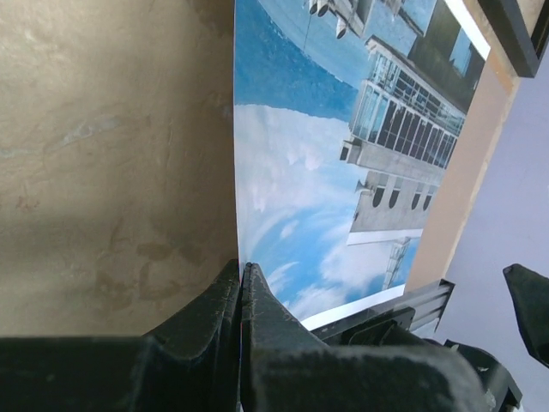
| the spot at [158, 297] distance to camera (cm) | 18.7 |
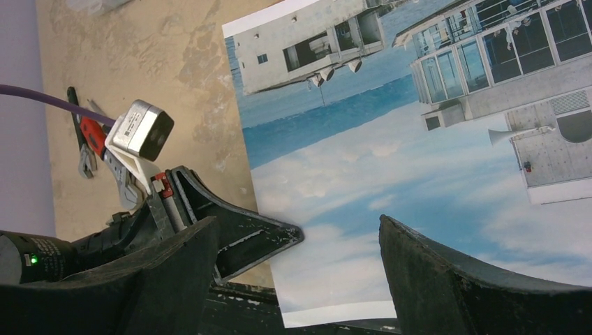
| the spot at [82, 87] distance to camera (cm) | 56.2 |
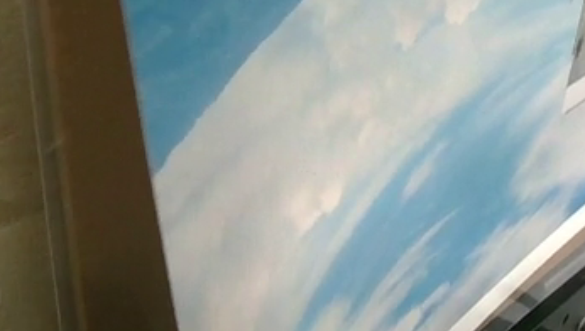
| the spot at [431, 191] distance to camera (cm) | 20.9 |
